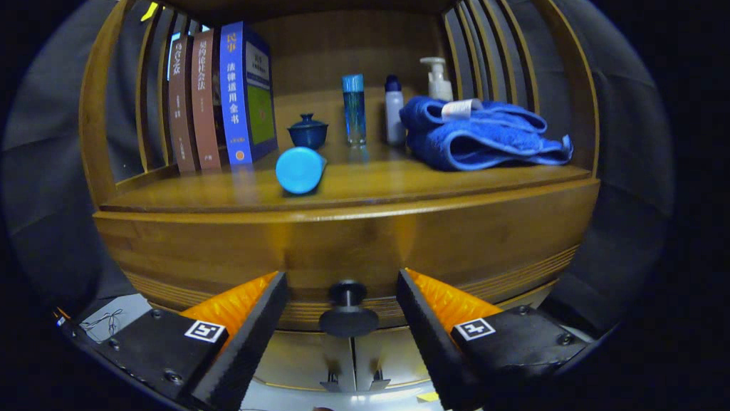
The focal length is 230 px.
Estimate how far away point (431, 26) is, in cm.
38.7
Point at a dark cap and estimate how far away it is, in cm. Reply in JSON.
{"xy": [393, 83], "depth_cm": 35.1}
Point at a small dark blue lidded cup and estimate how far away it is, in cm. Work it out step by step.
Pixel: (308, 130)
Opposite edges: (289, 127), (326, 134)
Apparent size = √((326 - 289)² + (134 - 127)²) = 38 px
Actual size ≈ 6.2 cm
Distance from the camera = focal length × actual size / apparent size = 230 × 6.2 / 38 = 37.5 cm
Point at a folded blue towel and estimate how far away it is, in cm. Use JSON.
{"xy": [478, 136], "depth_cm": 17.4}
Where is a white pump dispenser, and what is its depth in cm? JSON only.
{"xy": [438, 78], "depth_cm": 34.9}
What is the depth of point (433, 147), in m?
0.197
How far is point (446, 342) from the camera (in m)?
0.061
